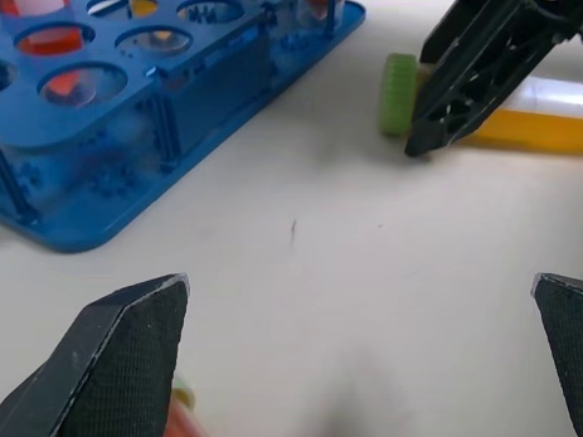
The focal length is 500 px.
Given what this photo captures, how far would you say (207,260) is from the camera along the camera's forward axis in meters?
0.175

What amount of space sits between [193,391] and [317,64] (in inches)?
7.88

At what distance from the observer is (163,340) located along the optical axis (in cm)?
8.8

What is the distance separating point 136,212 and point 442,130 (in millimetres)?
123

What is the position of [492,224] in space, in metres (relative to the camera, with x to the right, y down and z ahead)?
(0.077, 0.002, 0.186)

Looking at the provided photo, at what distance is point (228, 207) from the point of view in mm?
195

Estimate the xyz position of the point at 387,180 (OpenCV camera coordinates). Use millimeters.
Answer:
(39, -15, 205)

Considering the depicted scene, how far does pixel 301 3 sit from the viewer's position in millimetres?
268

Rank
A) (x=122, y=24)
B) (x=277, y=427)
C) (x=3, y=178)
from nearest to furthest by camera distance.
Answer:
(x=277, y=427) → (x=3, y=178) → (x=122, y=24)

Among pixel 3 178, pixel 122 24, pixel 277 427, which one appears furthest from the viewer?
pixel 122 24

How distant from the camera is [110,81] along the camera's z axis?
0.594 ft

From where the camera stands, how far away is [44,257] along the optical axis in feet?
0.573

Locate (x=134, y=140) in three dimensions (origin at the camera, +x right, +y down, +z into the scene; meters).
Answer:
(-0.064, -0.032, 0.209)

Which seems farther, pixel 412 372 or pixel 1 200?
pixel 1 200

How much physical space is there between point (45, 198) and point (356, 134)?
5.19 inches

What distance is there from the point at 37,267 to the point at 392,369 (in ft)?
0.402

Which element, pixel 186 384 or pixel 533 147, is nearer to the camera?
pixel 186 384

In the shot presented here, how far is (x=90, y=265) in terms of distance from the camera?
0.566ft

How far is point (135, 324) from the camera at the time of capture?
0.252ft

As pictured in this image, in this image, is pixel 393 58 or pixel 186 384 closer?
pixel 186 384

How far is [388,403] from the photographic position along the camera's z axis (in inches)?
5.30

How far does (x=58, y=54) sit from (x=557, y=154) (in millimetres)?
209

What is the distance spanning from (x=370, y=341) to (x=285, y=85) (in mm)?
153
